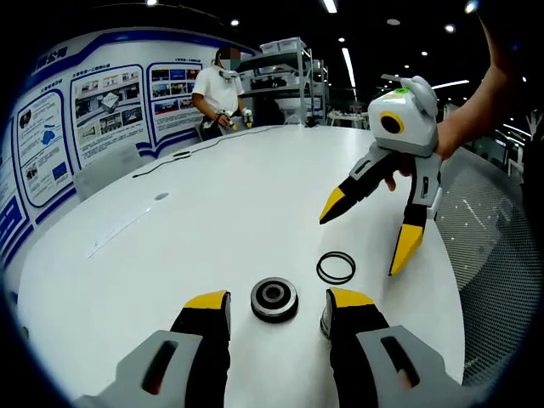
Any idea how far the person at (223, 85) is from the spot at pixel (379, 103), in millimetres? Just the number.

1577

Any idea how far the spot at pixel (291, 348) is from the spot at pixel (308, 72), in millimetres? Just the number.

3127

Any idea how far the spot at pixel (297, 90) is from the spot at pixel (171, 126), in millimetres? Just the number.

1785

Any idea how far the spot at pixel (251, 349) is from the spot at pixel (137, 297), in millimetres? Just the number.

155

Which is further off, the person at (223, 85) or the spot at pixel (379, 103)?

person at (223, 85)

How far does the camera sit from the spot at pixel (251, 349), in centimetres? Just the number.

12

